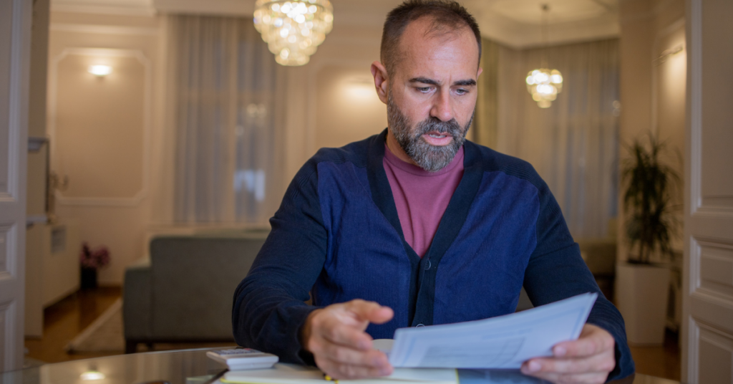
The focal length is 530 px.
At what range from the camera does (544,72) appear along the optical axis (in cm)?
552

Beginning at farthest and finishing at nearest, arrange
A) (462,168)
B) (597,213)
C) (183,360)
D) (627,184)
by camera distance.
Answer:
(597,213) → (627,184) → (462,168) → (183,360)

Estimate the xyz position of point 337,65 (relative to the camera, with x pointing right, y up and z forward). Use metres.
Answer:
(-0.34, 1.46, 6.10)

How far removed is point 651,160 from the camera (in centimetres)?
412

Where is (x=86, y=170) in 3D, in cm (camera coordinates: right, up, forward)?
(-311, 23, 586)

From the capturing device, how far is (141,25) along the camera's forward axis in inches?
232

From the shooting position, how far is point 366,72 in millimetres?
6156

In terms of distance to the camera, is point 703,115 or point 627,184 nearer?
point 703,115

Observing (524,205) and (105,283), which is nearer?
(524,205)

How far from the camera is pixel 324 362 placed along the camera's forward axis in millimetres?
709

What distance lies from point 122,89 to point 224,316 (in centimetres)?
392

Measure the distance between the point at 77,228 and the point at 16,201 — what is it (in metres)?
3.40

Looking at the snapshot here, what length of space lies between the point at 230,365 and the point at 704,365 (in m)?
1.79

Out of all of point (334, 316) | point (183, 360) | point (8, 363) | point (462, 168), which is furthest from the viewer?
point (8, 363)

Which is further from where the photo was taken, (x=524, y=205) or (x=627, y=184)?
(x=627, y=184)

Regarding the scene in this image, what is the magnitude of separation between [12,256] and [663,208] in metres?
3.94

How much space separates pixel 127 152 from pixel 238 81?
1485 mm

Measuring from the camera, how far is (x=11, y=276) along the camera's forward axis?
183 centimetres

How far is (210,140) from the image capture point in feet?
19.5

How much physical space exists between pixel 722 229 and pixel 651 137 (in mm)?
2574

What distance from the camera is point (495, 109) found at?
669 cm

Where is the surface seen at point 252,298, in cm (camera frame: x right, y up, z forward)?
(-20, -19, 93)

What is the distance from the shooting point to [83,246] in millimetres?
5590
